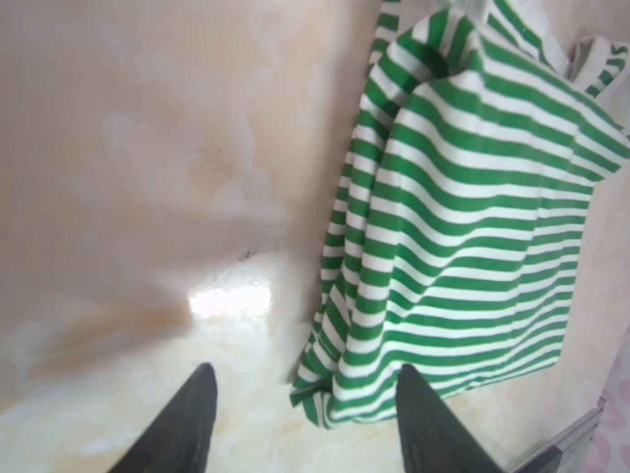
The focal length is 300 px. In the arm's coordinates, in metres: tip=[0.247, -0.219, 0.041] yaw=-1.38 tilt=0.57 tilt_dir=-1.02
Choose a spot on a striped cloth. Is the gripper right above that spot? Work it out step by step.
Striped cloth: pixel (482, 150)
Spot straight below the gripper: (261, 325)
Error right in the image ≈ 0.059 m
Error up in the image ≈ 0.065 m
Image right, in the arm's axes = (cos(yaw), sin(yaw)) = (cos(-1.38), sin(-1.38)) = (0.190, -0.982)
Image up, in the arm's axes = (-sin(yaw), cos(yaw)) = (0.982, 0.190)
Move = error right · image right + error up · image up = 0.059 · (0.190, -0.982) + 0.065 · (0.982, 0.190) = (0.075, -0.046) m
New position = tip + move = (0.247, -0.219) + (0.075, -0.046) = (0.322, -0.265) m
Distance to move = √(0.075² + (-0.046)²) = 0.088 m
Lined up (within 0.02 m)? 0.088 ≥ 0.02, so no
